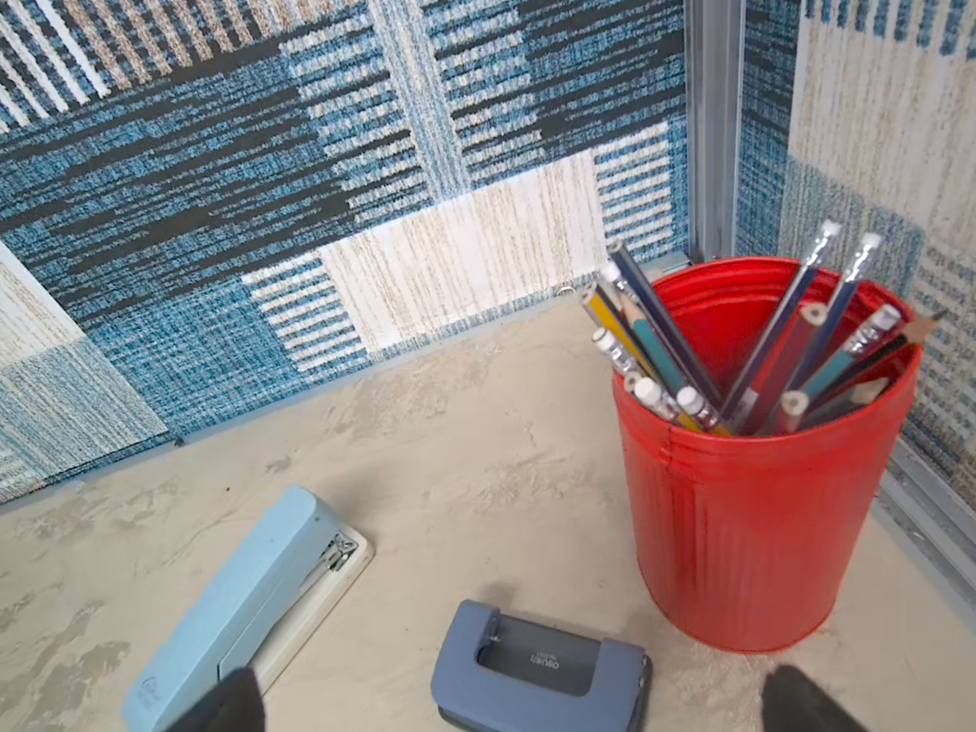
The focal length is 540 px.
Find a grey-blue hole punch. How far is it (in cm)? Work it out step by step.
Pixel: (543, 687)
Opposite edges: (436, 662), (642, 720)
Size in pixels = √((642 − 436)² + (720 − 662)²) = 214 px
Actual size ≈ 10.9 cm
Depth = focal length × actual size / size in pixels = 540 × 10.9 / 214 = 27.5 cm
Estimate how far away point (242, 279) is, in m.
0.472
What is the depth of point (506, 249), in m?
0.511
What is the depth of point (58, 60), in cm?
36.0
